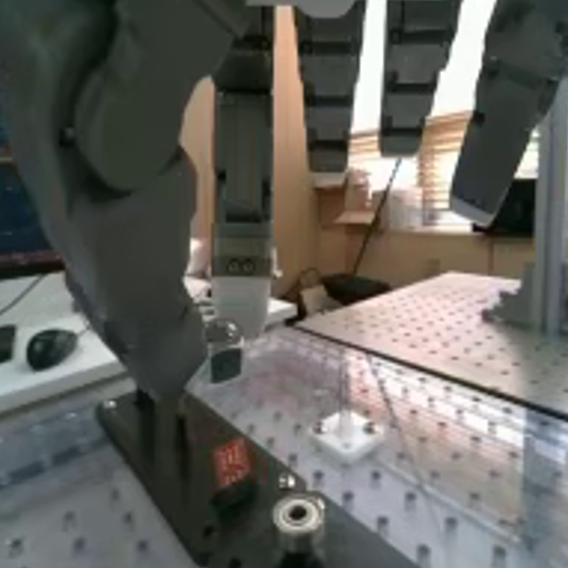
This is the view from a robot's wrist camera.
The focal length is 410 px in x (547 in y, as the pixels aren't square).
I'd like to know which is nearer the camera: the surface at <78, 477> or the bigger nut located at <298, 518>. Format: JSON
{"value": "bigger nut located at <298, 518>"}
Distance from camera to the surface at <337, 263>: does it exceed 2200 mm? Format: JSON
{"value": true}
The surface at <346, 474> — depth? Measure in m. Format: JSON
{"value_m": 0.245}
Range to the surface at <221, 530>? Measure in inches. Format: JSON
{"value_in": 7.9}
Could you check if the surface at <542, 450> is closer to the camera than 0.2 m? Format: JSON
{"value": false}
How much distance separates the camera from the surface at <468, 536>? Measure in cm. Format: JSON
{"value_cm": 19.3}
